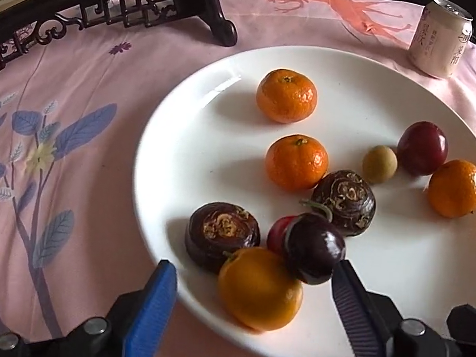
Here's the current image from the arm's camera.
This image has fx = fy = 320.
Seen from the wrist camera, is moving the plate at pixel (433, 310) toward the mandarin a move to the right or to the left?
Left.
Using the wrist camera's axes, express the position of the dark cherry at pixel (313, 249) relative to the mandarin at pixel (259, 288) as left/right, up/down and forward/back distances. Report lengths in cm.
Right: 2.1 cm, up: 1.7 cm, back: 0.4 cm.
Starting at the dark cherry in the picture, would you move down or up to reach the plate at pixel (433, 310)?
Down.
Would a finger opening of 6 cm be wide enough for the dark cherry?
Yes.
